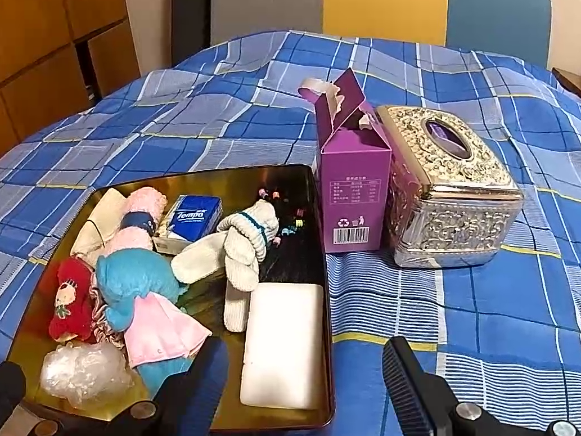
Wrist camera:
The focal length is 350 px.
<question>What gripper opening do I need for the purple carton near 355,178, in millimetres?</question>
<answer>To fit around the purple carton near 355,178, the fingers should spread 64 mm.</answer>
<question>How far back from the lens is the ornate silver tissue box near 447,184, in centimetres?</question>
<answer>The depth of the ornate silver tissue box near 447,184 is 26.6 cm.</answer>
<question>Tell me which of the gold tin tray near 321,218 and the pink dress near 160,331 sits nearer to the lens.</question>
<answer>In the depth comparison of the gold tin tray near 321,218 and the pink dress near 160,331, the closer one is the pink dress.</answer>
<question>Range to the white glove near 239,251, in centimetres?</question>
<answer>The white glove near 239,251 has a depth from the camera of 28.8 cm.</answer>
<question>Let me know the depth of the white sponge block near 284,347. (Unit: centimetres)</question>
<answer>The depth of the white sponge block near 284,347 is 24.6 cm.</answer>
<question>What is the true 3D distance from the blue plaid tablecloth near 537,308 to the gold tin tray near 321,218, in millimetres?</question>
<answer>The blue plaid tablecloth near 537,308 and the gold tin tray near 321,218 sit about 244 mm from each other.</answer>
